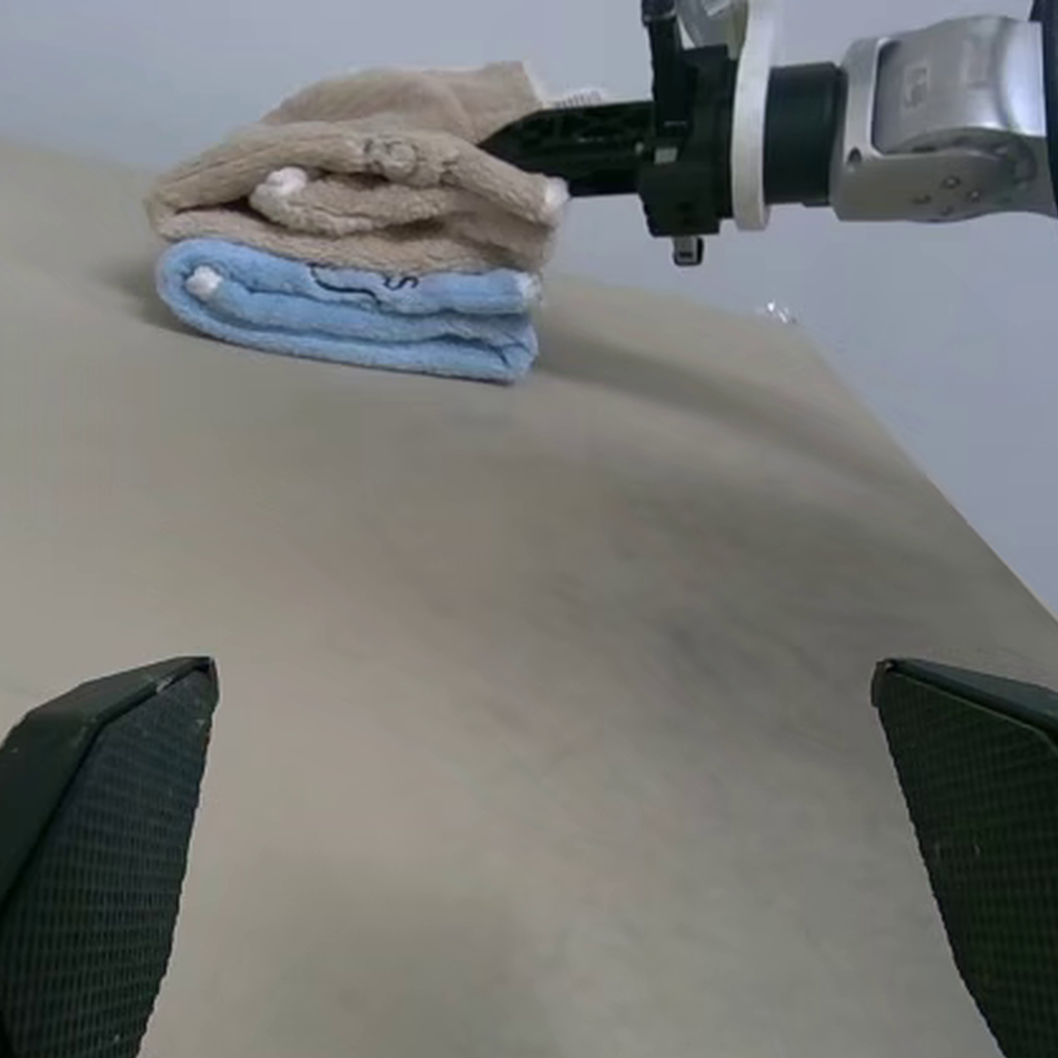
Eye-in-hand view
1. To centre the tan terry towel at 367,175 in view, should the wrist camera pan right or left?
left
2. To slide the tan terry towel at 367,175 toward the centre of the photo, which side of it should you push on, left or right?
left
